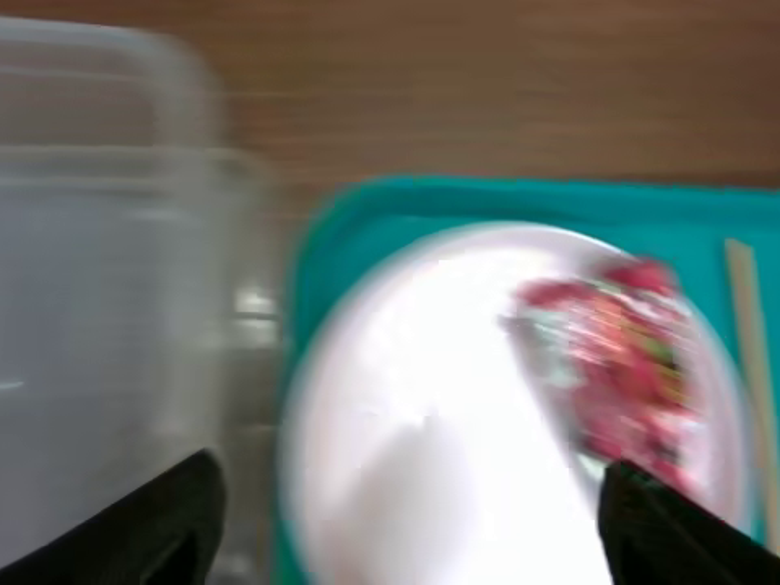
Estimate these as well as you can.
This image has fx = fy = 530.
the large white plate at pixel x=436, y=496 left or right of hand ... right
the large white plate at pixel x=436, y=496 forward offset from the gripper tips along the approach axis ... 90 millimetres
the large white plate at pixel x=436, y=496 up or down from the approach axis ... down
